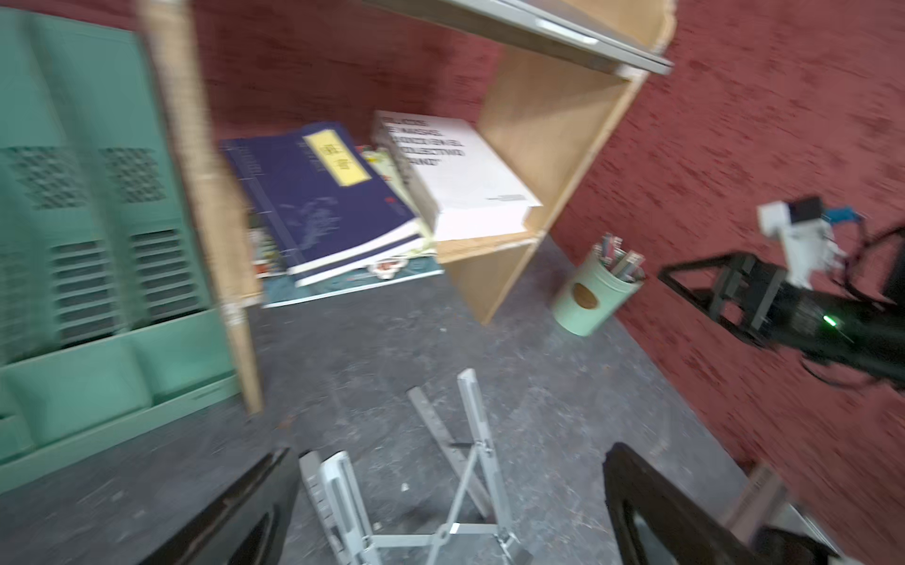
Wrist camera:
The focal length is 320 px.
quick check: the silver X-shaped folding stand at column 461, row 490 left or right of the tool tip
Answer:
Right
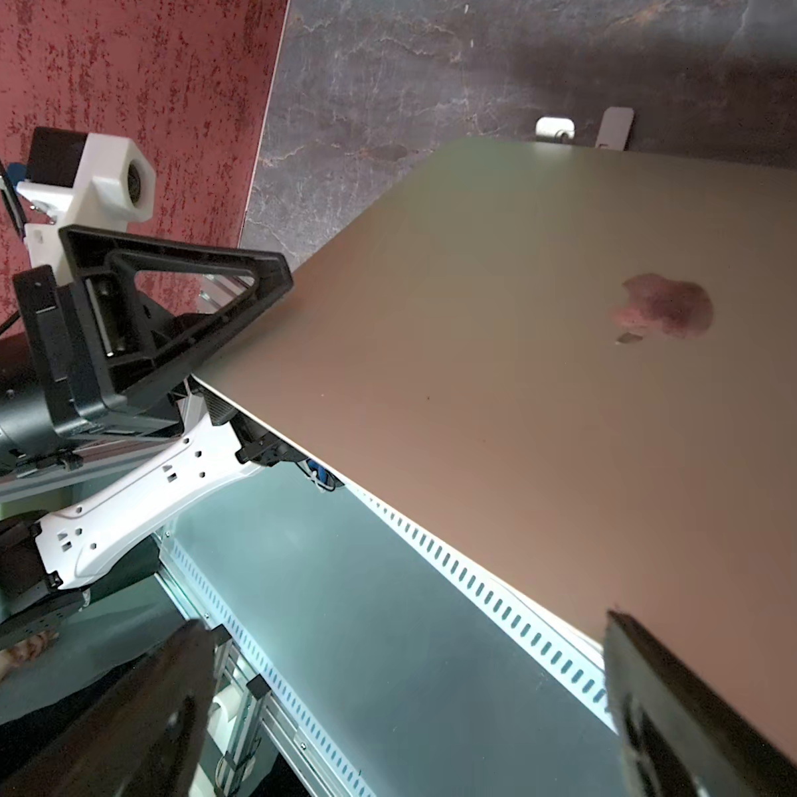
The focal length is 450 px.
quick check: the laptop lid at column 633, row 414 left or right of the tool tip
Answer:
Right
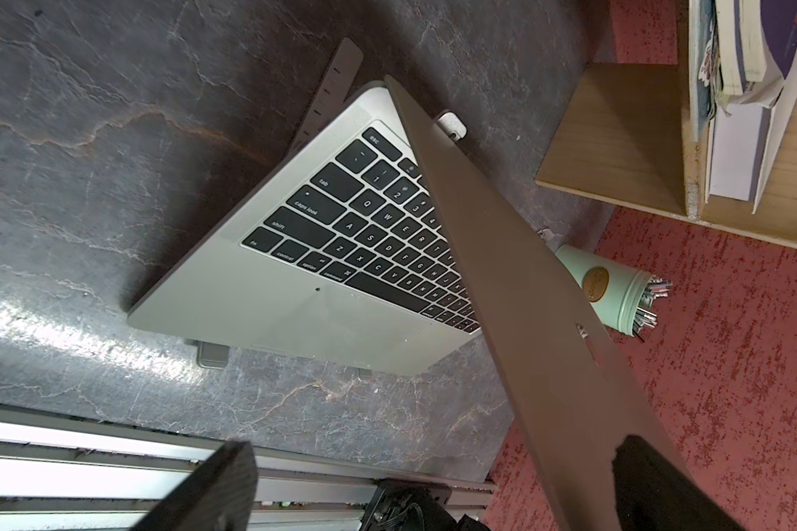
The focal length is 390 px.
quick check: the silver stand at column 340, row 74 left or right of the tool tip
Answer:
Left
